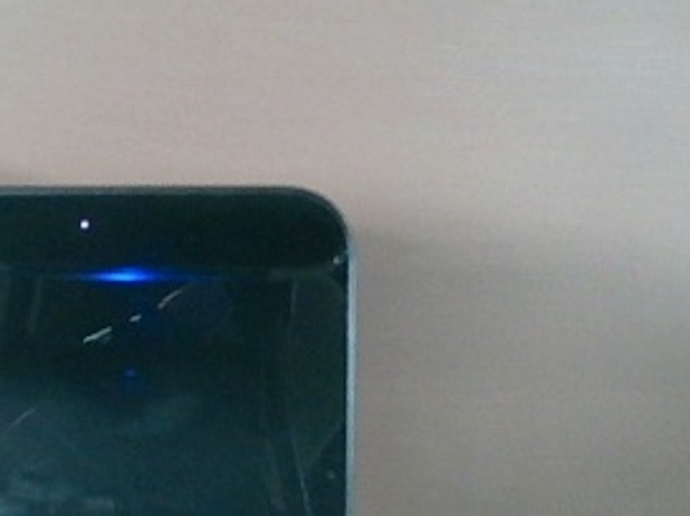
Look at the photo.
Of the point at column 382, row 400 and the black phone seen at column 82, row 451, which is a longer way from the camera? The point at column 382, row 400.
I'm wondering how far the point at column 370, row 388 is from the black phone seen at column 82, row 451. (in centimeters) ~9.9 cm
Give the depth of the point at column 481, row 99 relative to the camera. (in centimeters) 22.3 cm.
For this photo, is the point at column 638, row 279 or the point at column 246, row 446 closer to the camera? The point at column 246, row 446, by the look of it.
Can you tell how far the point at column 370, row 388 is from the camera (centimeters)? 22.7 cm or so.
